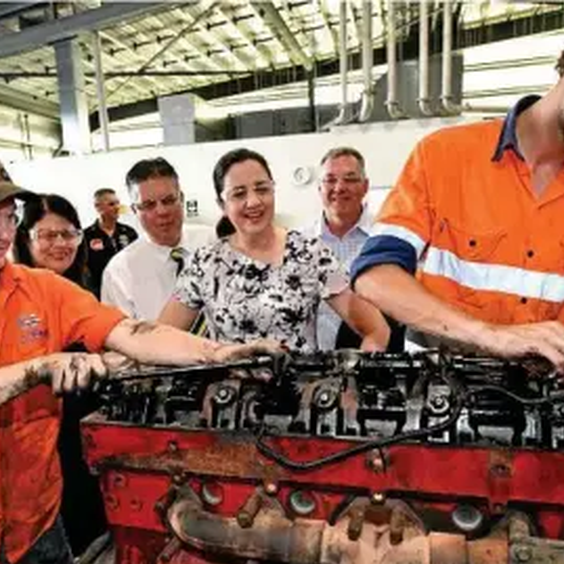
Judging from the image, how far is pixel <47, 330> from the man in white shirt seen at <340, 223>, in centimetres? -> 118.2 cm
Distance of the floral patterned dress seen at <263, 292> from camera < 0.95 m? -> no
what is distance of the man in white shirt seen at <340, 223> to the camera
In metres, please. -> 2.195 m
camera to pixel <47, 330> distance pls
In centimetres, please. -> 130.7 cm
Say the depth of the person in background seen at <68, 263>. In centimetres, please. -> 184.6 cm
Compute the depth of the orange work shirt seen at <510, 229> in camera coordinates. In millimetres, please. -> 1221 mm
